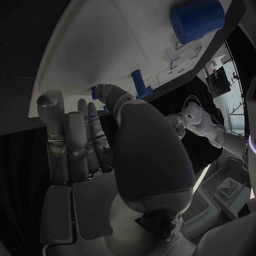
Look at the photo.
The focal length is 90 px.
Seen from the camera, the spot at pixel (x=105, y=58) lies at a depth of 8 cm.
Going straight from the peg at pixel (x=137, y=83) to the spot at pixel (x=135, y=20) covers 8 cm.
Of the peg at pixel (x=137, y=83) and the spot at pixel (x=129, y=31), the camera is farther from the peg at pixel (x=137, y=83).
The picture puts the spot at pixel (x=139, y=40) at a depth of 9 cm.
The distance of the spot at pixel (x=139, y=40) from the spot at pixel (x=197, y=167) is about 173 cm.
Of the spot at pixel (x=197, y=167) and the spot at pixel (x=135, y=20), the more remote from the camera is the spot at pixel (x=197, y=167).
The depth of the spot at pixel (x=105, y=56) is 8 cm.
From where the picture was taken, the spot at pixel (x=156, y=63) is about 16 cm away.
